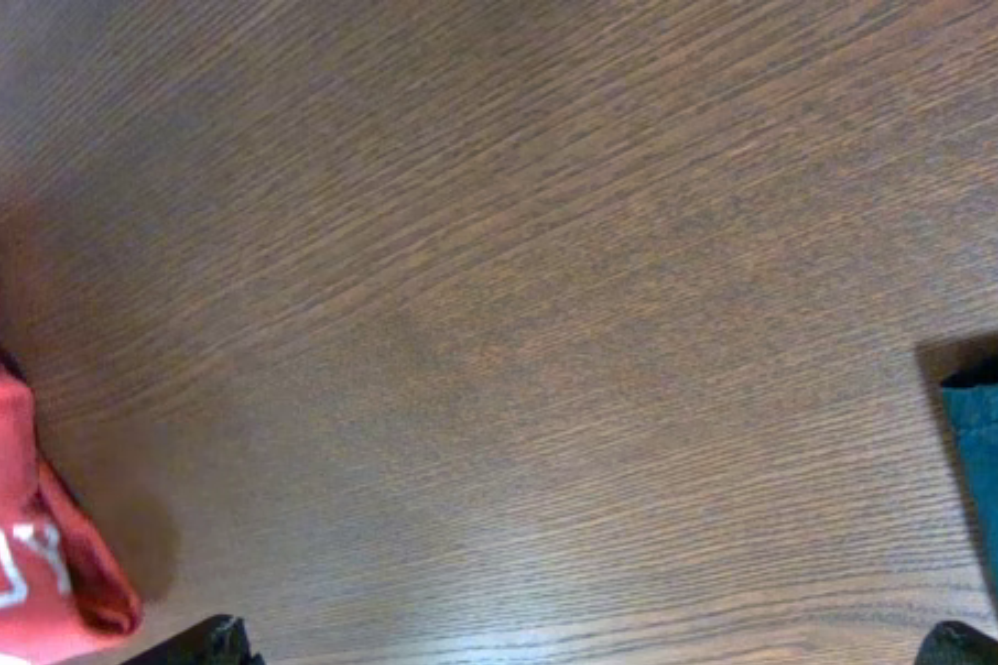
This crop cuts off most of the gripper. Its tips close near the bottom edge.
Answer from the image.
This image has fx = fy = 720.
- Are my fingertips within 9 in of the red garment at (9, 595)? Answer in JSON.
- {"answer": false}
